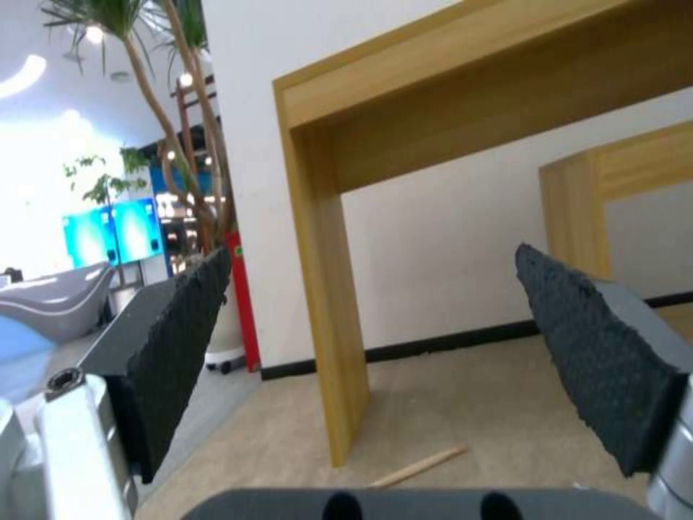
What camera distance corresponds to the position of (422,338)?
140.4 cm

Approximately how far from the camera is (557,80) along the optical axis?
38.30 inches

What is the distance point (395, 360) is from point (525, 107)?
834mm

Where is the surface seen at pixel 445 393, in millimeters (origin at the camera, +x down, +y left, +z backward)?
(304, -303, -1071)

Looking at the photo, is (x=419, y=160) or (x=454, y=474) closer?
(x=454, y=474)

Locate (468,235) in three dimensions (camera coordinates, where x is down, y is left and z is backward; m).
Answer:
(-0.076, -0.470, -1.338)

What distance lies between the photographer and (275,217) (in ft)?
4.99

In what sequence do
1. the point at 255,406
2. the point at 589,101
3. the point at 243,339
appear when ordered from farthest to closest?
the point at 243,339
the point at 255,406
the point at 589,101

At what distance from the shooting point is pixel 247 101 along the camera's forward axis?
1.51 m

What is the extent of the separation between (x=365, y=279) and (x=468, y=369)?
1.583 feet

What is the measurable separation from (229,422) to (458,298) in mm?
934

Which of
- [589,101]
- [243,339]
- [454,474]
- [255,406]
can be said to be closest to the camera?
[454,474]

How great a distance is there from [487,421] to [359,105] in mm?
672

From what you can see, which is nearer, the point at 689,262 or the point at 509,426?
the point at 509,426

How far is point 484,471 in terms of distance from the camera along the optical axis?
0.73 metres

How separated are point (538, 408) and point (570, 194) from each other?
40.6cm

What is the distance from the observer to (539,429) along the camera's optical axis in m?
0.81

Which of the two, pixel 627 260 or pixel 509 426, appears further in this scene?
pixel 627 260

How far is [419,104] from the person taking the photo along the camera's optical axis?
107.5 cm

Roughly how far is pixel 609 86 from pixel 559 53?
0.15 metres

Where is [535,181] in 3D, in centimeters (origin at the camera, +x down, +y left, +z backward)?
(-22.1, -68.9, -126.5)

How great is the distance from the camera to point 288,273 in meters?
1.53

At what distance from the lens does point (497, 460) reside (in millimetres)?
756
